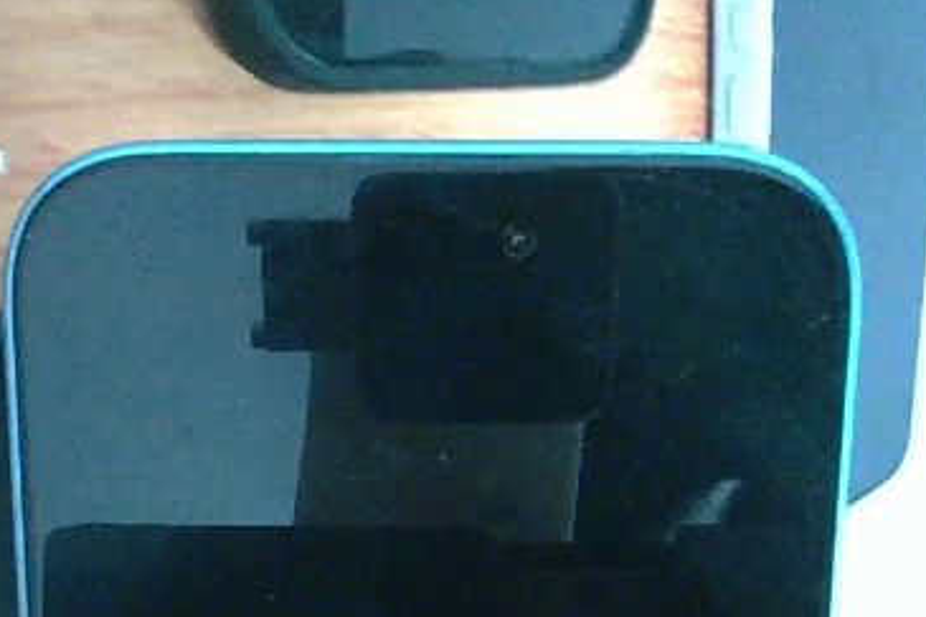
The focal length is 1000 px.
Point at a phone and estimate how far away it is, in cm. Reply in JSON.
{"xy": [424, 526], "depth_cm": 8.5}
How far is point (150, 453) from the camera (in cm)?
8.4
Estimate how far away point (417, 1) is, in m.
0.131
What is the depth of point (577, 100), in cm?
16.8
